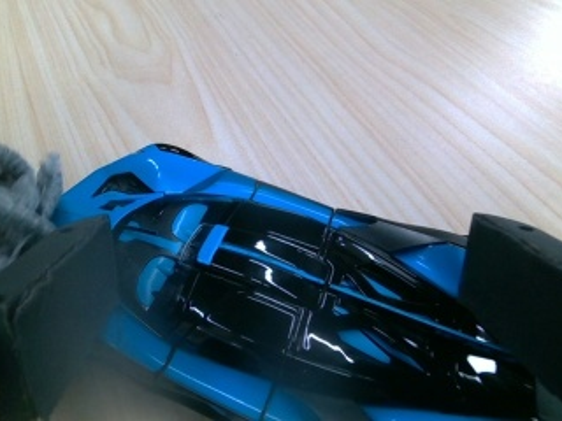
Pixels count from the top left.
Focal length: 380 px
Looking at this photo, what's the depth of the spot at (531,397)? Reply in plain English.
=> Seen from the camera, the spot at (531,397) lies at a depth of 0.075 meters.
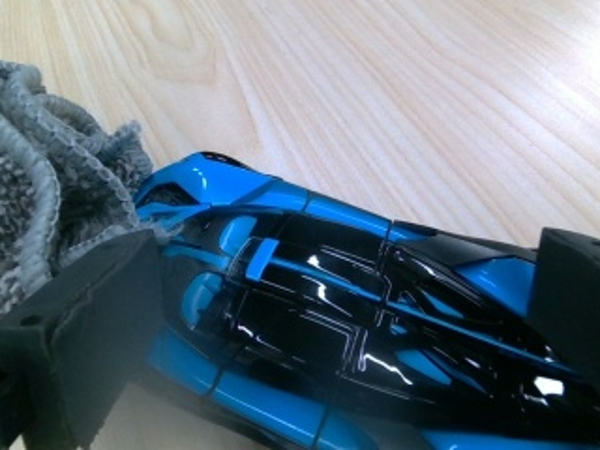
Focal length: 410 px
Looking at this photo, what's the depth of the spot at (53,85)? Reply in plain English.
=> Seen from the camera, the spot at (53,85) lies at a depth of 0.187 meters.
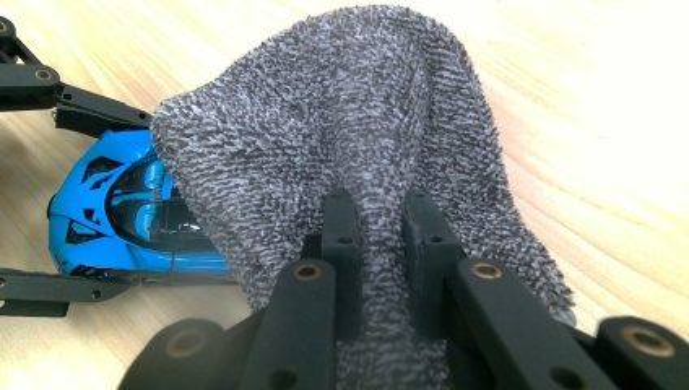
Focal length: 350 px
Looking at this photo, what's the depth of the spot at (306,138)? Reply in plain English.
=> Seen from the camera, the spot at (306,138) lies at a depth of 0.108 meters.
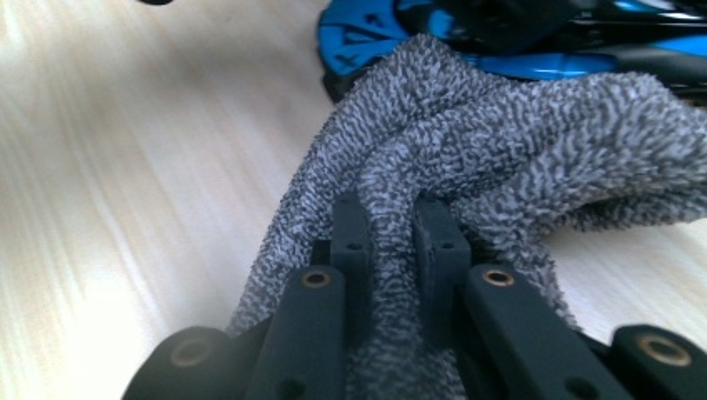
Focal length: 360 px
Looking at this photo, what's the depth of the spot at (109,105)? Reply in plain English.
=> Seen from the camera, the spot at (109,105) lies at a depth of 0.168 meters.
